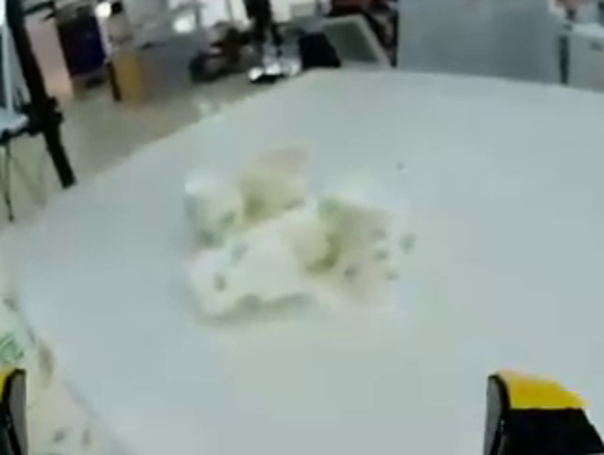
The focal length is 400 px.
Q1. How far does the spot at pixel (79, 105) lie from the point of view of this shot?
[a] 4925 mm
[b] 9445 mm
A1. a

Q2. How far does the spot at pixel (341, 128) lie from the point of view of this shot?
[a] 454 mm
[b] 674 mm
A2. b

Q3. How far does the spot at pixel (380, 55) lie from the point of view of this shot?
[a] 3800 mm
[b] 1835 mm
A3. b

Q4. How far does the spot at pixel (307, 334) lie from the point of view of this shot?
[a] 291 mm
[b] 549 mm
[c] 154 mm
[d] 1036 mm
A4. a

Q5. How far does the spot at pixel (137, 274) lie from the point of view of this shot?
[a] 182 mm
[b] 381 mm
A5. b

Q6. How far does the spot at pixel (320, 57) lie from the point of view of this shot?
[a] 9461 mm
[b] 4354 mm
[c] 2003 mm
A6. b

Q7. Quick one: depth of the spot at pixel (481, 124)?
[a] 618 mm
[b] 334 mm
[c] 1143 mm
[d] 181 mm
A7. a

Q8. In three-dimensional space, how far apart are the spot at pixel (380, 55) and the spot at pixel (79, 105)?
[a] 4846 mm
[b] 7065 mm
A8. a

